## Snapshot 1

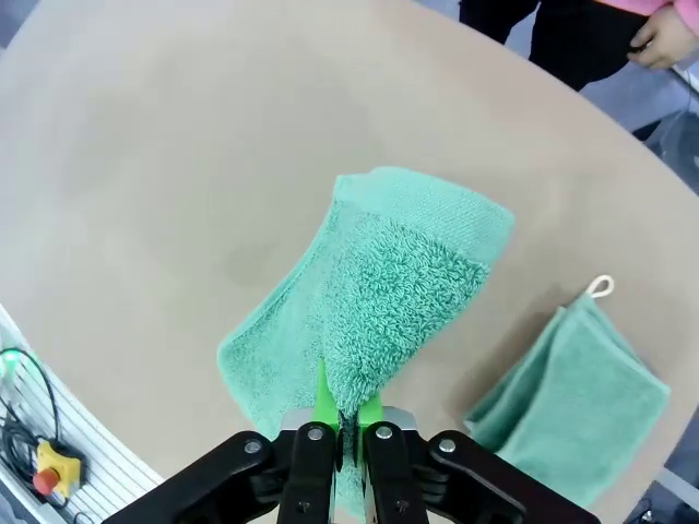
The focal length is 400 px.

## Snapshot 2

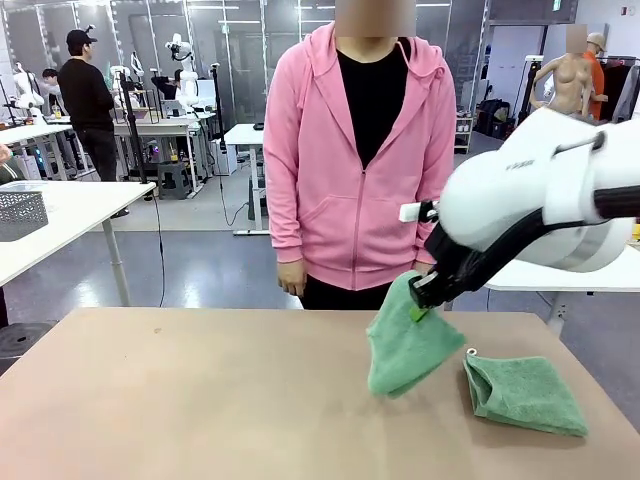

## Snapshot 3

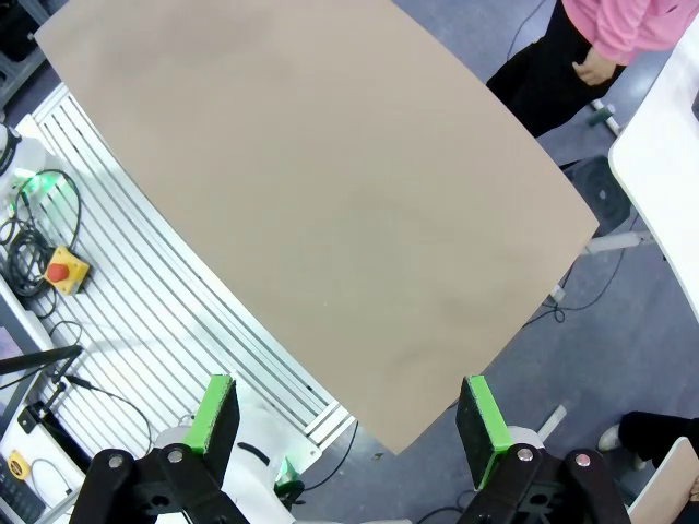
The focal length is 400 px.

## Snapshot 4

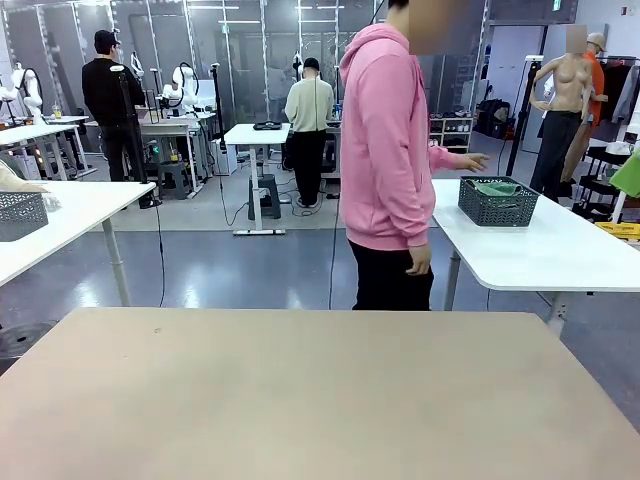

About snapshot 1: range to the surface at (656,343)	32 cm
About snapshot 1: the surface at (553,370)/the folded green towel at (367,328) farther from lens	The surface at (553,370)
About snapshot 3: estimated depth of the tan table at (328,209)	63 cm
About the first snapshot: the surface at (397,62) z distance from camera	36 cm
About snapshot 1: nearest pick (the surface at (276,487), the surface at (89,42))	The surface at (276,487)
